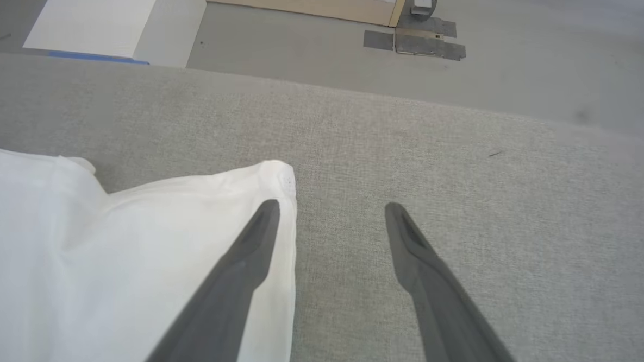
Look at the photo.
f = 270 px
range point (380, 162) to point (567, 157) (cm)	15
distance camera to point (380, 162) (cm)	19
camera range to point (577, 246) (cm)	17
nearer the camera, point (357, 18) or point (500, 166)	point (500, 166)
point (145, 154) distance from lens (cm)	18
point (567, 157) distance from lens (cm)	20
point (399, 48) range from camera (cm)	63
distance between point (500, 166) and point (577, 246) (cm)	7
